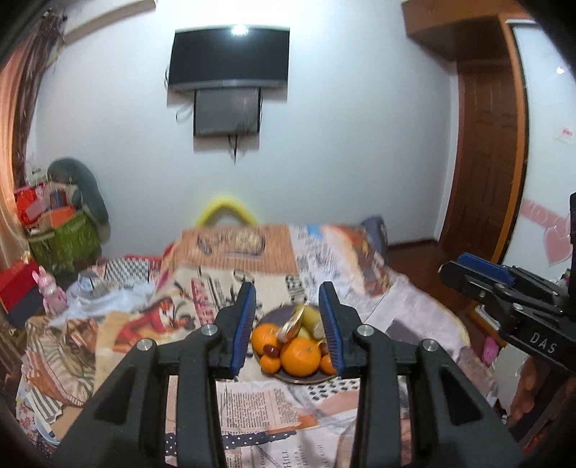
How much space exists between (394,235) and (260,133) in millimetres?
1480

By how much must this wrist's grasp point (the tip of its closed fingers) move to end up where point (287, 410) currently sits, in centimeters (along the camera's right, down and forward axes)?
(-0.2, 23.4, 12.2)

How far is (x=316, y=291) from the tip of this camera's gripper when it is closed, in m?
0.448

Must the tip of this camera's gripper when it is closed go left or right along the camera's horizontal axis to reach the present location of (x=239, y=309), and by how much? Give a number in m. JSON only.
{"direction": "left", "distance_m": 0.022}

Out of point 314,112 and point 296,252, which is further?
point 314,112

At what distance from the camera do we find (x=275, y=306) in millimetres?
501

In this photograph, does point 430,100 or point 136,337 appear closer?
point 136,337

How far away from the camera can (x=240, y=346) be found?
0.249 feet

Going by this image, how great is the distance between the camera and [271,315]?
0.431m

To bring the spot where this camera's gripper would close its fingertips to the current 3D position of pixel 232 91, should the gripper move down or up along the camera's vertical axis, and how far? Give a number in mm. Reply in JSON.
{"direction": "up", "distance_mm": 848}

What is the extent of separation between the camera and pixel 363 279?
0.575m

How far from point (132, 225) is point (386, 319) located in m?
1.568

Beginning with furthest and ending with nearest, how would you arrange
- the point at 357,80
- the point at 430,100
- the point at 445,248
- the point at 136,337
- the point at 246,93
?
the point at 445,248
the point at 430,100
the point at 357,80
the point at 246,93
the point at 136,337

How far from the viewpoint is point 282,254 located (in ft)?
2.261

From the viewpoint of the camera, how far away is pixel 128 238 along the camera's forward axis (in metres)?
1.287

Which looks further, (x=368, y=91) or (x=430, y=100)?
(x=430, y=100)

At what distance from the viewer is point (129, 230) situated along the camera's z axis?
1.271 m

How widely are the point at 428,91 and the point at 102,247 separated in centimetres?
303.5

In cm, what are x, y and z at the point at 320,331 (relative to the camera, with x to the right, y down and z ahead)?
(5.3, 16.6, 34.2)

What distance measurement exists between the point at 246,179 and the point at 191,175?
357mm

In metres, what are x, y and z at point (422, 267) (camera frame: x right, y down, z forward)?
(1.192, 0.316, 1.700)

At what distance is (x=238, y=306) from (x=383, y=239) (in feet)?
5.290

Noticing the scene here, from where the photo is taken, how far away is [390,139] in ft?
4.948

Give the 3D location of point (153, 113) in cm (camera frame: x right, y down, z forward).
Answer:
(-84.0, -73.8, 103.9)

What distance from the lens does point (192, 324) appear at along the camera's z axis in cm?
38.5

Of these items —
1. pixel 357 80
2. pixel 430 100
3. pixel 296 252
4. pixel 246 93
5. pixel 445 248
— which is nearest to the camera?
pixel 296 252

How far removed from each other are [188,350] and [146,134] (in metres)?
1.478
